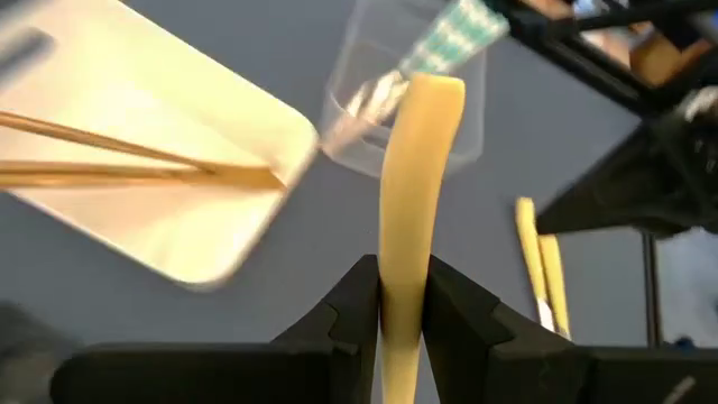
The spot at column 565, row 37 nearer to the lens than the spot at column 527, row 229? no
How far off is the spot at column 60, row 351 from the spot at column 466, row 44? 41.5 cm
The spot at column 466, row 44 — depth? 36.5 cm
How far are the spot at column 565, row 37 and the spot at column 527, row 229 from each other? 32.1 cm
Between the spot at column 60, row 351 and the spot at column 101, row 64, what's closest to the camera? the spot at column 60, row 351
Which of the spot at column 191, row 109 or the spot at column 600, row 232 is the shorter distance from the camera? the spot at column 191, row 109
